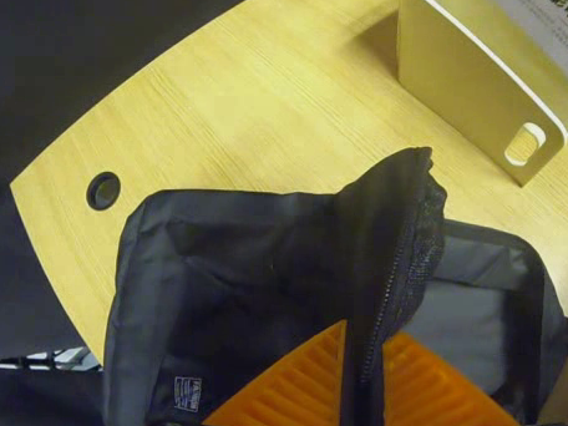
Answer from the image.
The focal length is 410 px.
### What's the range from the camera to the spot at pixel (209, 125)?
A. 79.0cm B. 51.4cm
B

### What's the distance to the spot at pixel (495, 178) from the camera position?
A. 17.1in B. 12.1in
A

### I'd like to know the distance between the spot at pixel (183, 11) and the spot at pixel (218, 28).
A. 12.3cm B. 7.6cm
B

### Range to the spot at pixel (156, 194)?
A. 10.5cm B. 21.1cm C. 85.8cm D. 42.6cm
D

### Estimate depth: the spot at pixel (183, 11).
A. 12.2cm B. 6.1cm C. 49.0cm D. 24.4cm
C

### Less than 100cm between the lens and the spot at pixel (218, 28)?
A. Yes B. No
A

